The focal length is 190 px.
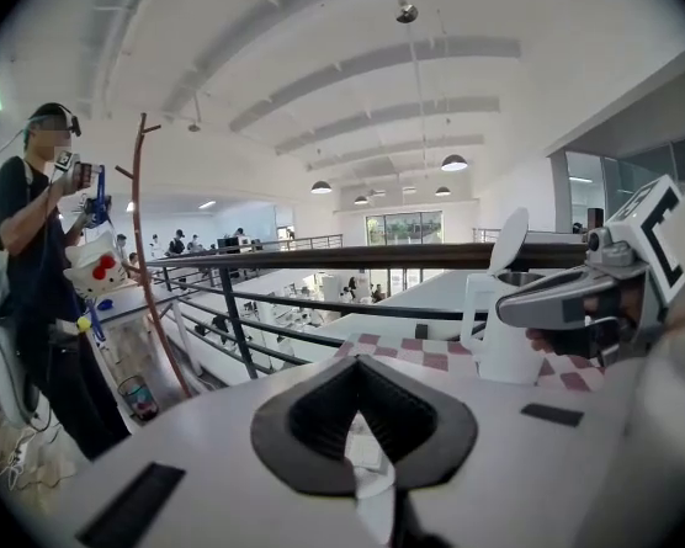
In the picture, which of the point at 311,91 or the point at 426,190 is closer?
the point at 311,91

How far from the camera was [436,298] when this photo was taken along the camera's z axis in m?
2.002

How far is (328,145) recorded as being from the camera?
4.589 meters

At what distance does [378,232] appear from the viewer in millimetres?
6837

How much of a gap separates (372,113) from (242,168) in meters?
3.385

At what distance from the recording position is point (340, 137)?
13.689 feet

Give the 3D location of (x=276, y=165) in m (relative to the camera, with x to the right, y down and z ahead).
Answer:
(-1.969, -3.154, 4.824)

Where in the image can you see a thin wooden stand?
(138, 234)

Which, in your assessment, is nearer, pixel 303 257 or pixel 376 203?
pixel 303 257

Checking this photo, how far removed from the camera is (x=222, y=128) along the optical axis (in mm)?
3125

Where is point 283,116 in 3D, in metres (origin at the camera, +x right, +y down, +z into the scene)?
(-1.327, -3.412, 3.204)

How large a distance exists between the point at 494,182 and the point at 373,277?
5951mm

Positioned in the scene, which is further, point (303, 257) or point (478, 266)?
point (303, 257)

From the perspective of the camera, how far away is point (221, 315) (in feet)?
3.922

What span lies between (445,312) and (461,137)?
5.765 m

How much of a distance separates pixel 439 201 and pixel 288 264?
6.774 m

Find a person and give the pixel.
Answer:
(41, 277)

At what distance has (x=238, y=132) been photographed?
337.8 centimetres

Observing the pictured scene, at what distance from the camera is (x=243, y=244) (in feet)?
15.621

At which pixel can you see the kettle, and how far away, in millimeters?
(505, 336), 271 millimeters
